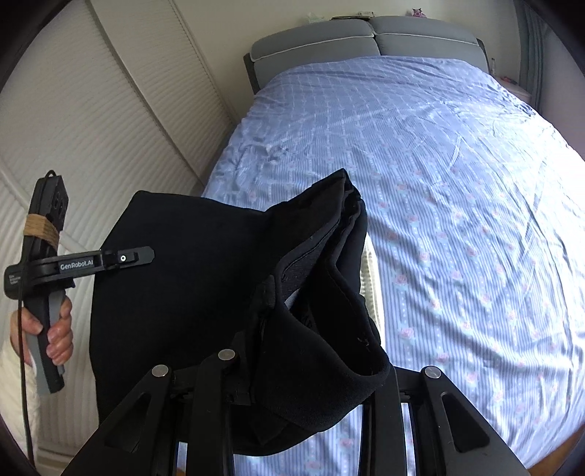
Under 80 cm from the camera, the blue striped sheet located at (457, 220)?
yes

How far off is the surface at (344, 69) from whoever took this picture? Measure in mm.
Close to 879 mm.

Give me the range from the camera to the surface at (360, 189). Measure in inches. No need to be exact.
Roughly 17 in from the viewpoint.

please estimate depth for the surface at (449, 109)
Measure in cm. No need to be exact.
I'd estimate 53 cm.

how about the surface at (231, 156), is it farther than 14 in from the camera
yes

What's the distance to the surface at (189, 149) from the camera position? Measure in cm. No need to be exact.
Approximately 120 cm.

